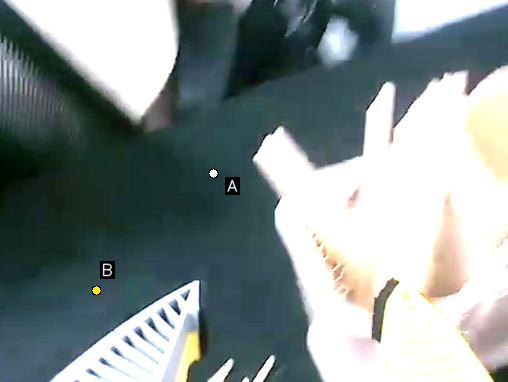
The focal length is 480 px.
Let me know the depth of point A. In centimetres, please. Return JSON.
{"answer_cm": 42.4}
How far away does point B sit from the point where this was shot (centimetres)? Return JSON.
{"answer_cm": 38.2}
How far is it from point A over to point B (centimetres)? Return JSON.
{"answer_cm": 13.9}
